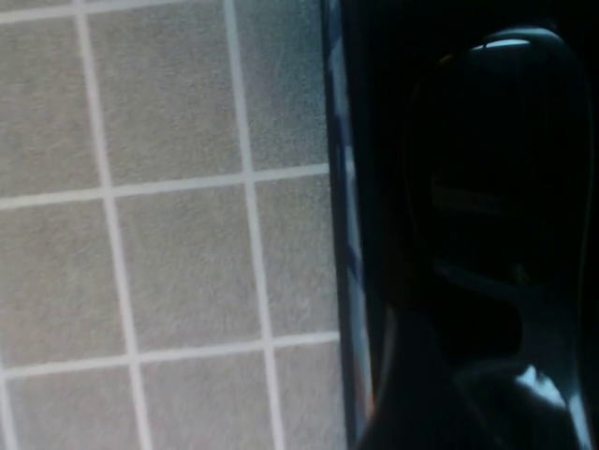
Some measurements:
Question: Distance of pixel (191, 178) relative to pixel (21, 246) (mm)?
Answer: The distance is about 51 mm.

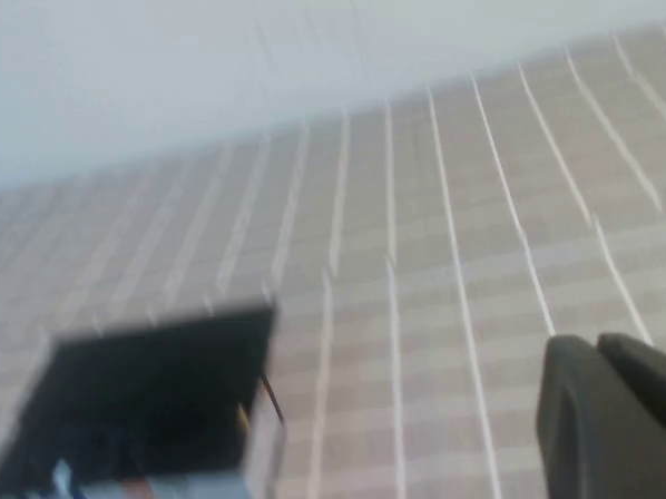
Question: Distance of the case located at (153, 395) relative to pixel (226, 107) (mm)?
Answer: The distance is about 516 mm.

